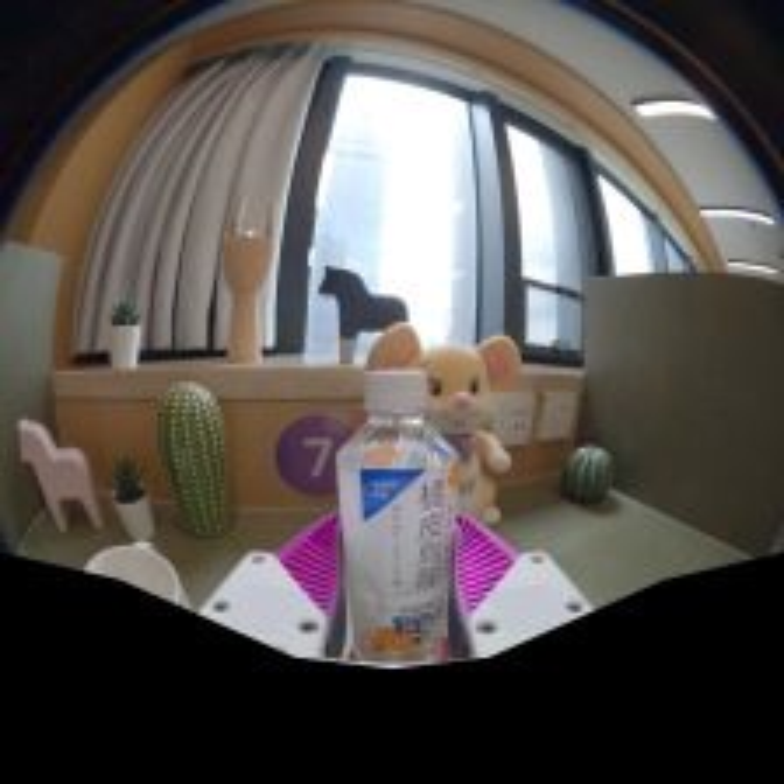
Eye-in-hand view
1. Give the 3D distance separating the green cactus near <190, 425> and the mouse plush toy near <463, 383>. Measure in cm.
The straight-line distance between the green cactus near <190, 425> and the mouse plush toy near <463, 383> is 30.3 cm.
